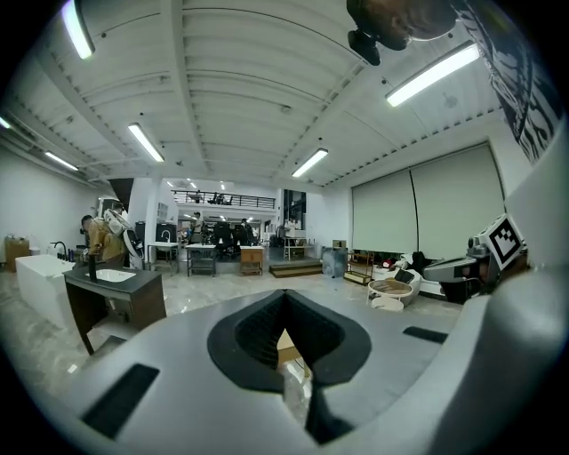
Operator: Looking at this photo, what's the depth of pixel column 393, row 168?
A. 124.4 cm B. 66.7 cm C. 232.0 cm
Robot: C
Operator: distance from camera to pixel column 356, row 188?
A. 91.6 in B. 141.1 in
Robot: B
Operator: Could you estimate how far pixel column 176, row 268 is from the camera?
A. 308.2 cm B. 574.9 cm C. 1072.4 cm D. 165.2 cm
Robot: A
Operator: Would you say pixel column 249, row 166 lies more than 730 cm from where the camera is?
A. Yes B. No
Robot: B
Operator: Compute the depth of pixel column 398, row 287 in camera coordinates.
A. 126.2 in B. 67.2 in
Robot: B
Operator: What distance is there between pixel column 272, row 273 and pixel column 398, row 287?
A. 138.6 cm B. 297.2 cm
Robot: B
